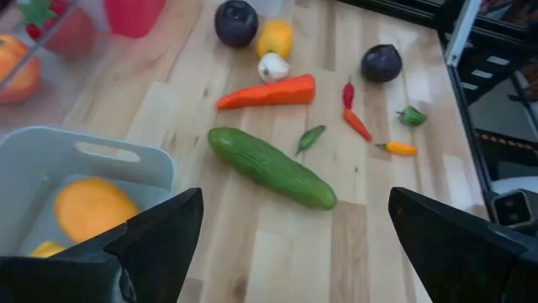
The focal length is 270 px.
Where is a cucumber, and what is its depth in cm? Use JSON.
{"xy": [256, 159], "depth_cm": 30.5}
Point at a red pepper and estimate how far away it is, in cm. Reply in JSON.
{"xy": [348, 93], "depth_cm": 42.4}
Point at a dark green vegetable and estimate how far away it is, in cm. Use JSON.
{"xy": [311, 135], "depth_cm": 36.8}
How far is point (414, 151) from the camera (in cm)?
39.6
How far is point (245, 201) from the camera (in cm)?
31.5
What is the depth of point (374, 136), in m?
0.404
